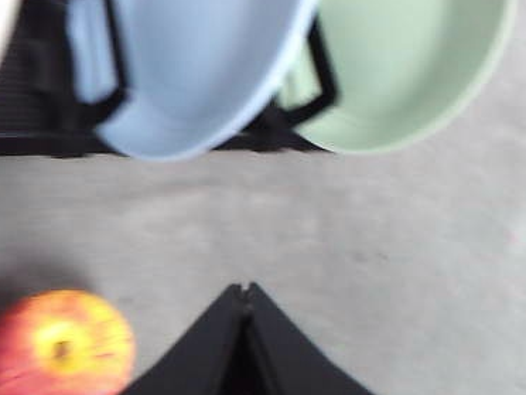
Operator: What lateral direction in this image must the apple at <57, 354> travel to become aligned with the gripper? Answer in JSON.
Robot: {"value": "right"}
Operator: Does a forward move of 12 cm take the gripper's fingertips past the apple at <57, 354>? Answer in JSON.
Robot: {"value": false}
